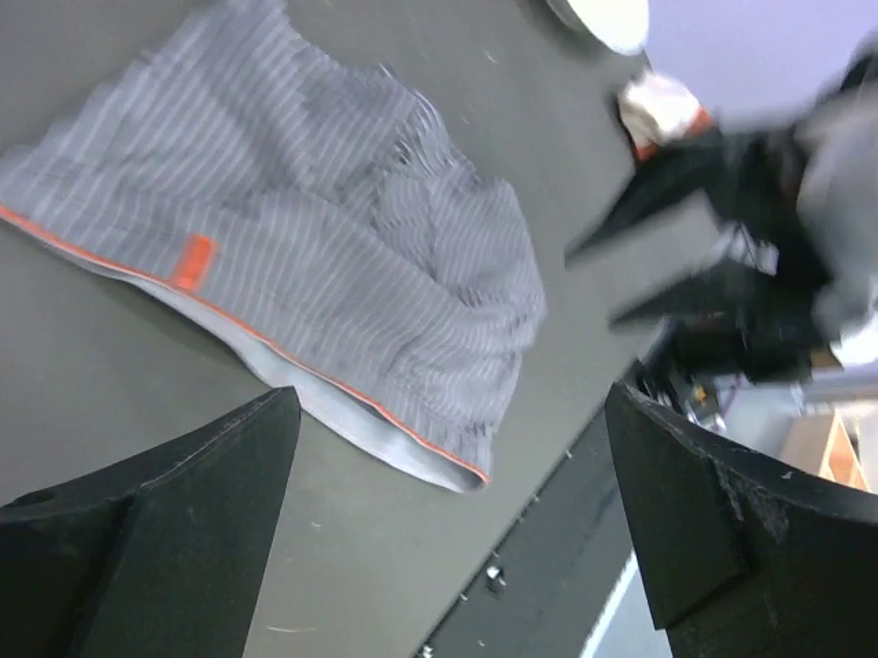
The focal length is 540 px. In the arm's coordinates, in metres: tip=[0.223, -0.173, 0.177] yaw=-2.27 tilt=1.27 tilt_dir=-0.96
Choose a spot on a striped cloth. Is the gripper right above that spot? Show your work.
Striped cloth: at (281, 192)
Where the gripper would land: (246, 441)
Offset right in the image ~ 0.001 m
Offset up in the image ~ 0.140 m
Image right, in the arm's axes = (cos(yaw), sin(yaw)) = (cos(-2.27), sin(-2.27)) = (-0.644, -0.765)
Image up, in the arm's axes = (-sin(yaw), cos(yaw)) = (0.765, -0.644)
Move = offset right * image right + offset up * image up = 0.001 * (-0.644, -0.765) + 0.140 * (0.765, -0.644) = (0.106, -0.091) m
New position = tip + move = (0.223, -0.173) + (0.106, -0.091) = (0.329, -0.264) m
Distance to move = sqrt(0.106**2 + (-0.091)**2) = 0.140 m
Lined up (within 0.02 m)? 0.140 >= 0.02, so no
